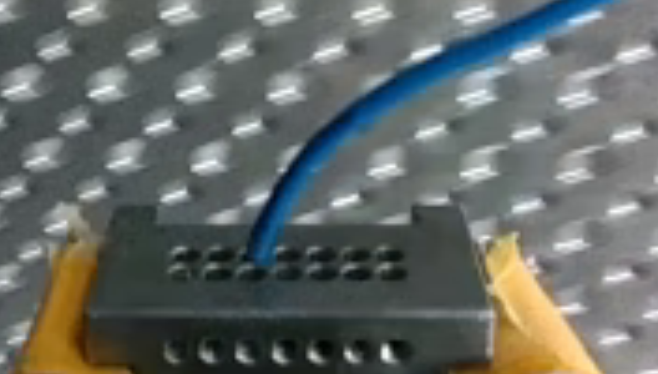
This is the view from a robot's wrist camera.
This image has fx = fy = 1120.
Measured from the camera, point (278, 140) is 0.250m away.
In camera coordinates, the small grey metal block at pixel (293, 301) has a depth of 0.114m.
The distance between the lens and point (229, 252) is 0.122m.
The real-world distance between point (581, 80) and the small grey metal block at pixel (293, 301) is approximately 0.134m.
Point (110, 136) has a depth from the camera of 0.254m.
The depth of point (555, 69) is 0.231m.
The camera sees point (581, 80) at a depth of 0.232m.
